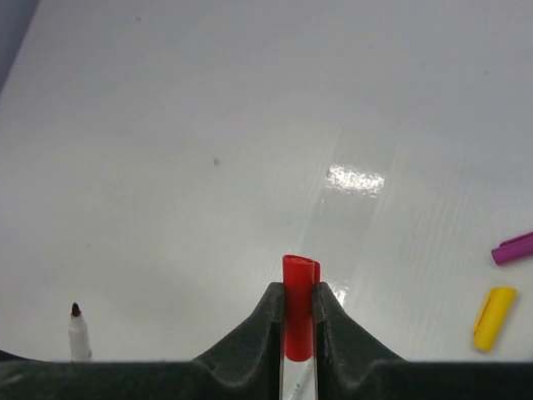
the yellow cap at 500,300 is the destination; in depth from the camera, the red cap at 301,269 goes farther
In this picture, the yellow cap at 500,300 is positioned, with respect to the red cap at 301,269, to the right.
